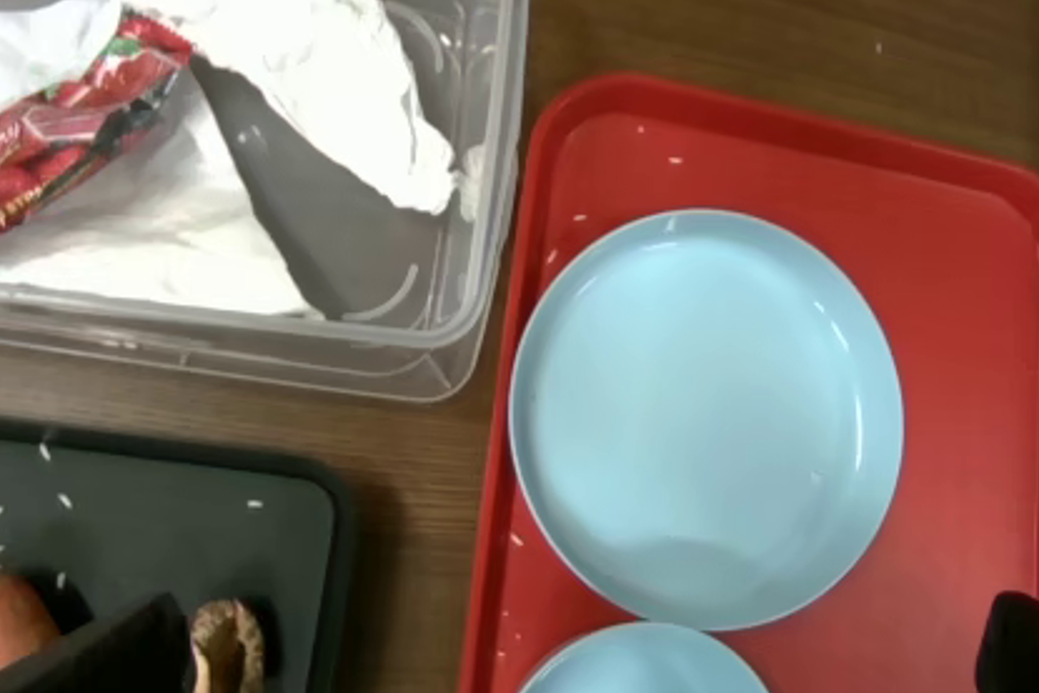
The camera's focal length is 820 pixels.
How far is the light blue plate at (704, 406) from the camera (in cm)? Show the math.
Actual span ≈ 18.4 cm
Edge pixels: (666, 622), (747, 217)
Span in pixels = √((747 - 666)² + (622 - 217)²) = 413 px
Depth = focal length × actual span / span in pixels = 820 × 18.4 / 413 = 36.5 cm
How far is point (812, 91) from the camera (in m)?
0.419
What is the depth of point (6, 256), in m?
0.284
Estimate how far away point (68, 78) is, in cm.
30.6
